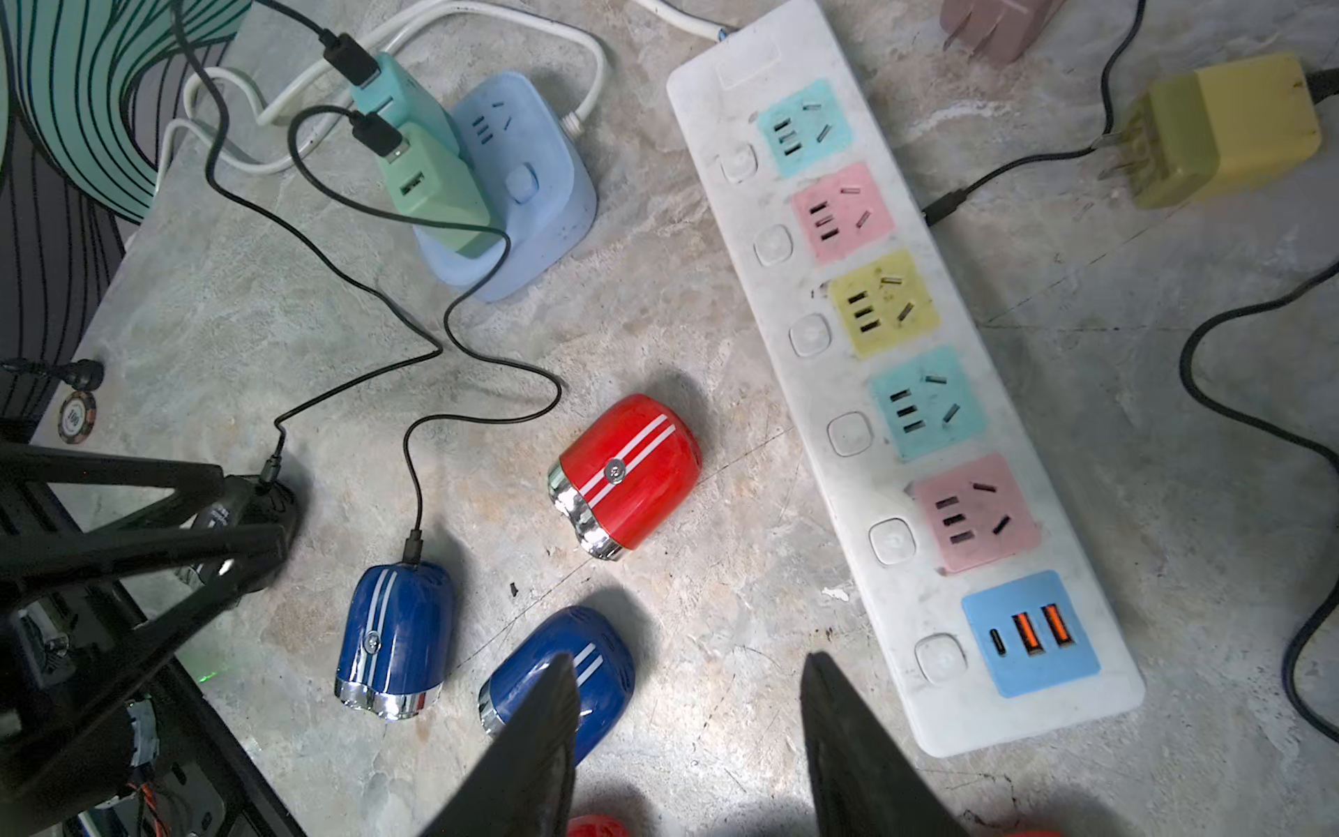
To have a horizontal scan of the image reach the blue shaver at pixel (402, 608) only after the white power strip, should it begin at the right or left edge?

right

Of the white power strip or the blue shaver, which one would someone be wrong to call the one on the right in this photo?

the blue shaver

